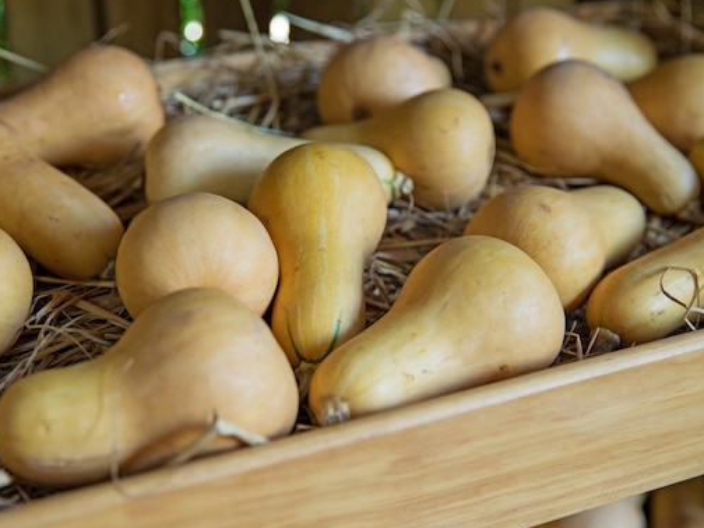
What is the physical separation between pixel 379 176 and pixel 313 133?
5.1 inches

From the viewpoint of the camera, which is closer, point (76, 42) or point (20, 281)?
point (20, 281)

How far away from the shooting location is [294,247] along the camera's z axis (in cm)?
73

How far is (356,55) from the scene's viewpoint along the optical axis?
3.36ft

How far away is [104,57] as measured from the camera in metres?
0.94

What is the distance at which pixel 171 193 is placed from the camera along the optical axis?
828 millimetres

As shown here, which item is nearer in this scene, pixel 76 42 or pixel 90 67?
pixel 90 67

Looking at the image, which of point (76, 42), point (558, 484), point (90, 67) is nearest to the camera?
point (558, 484)

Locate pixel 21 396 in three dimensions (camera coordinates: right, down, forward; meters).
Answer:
(-0.21, 0.09, 0.57)

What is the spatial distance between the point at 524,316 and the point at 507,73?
0.57m

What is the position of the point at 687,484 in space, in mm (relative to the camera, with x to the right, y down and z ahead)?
(412, 270, 1103)

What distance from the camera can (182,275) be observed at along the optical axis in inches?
25.9

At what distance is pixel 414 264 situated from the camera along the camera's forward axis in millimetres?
869

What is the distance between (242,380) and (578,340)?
29 centimetres

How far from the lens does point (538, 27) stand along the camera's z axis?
1.14 m

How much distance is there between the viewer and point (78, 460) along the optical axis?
22.0 inches

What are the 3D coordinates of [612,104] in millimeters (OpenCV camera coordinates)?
(283, -174, 981)

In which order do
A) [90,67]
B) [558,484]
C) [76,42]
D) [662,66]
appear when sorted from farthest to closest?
1. [76,42]
2. [662,66]
3. [90,67]
4. [558,484]

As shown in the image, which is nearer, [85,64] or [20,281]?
[20,281]

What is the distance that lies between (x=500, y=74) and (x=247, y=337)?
2.31 ft

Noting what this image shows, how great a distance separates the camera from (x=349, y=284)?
72 centimetres

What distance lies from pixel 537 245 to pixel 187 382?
35cm

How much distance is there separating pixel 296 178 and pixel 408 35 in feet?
1.85
